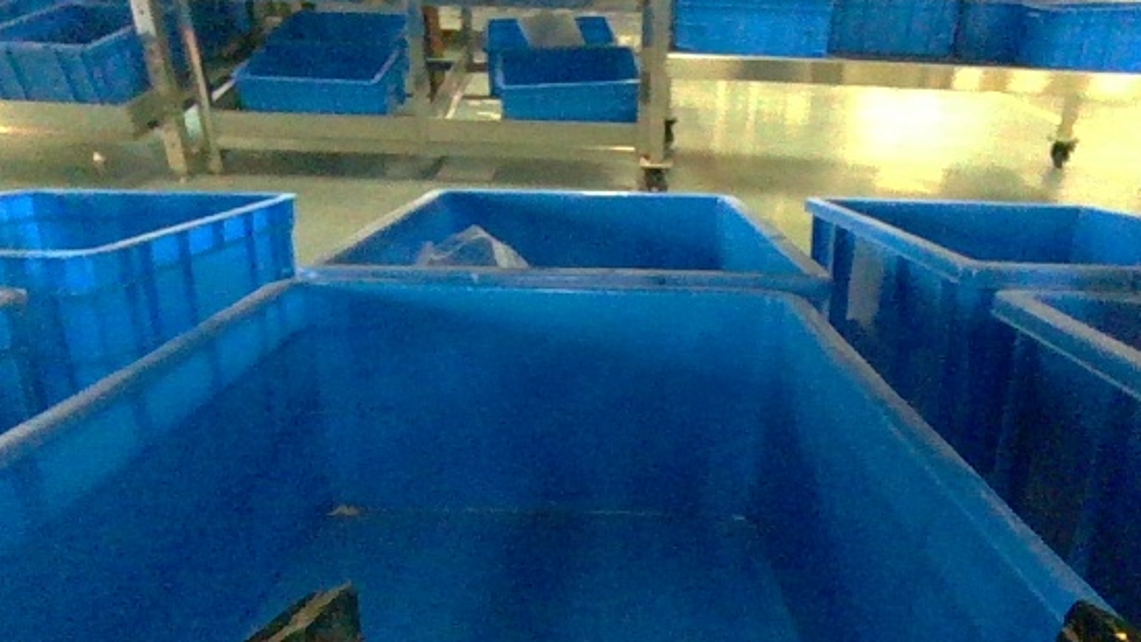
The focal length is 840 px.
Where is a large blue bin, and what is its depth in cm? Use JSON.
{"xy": [585, 248], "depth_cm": 95.9}
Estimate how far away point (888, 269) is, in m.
0.72
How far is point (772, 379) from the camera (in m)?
0.51
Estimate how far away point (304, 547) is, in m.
0.51
